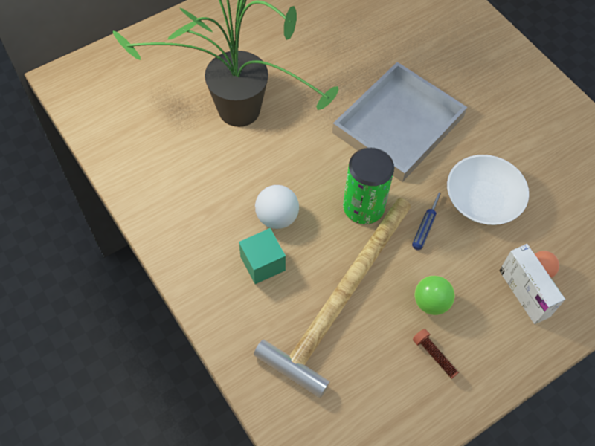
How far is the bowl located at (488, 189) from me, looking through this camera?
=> 119.4 cm
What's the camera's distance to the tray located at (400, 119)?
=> 125.9 cm
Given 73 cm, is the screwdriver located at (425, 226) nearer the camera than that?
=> No
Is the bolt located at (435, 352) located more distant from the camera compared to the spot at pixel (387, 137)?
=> No
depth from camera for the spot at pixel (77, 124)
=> 124.5 cm
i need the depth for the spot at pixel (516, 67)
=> 132.2 cm
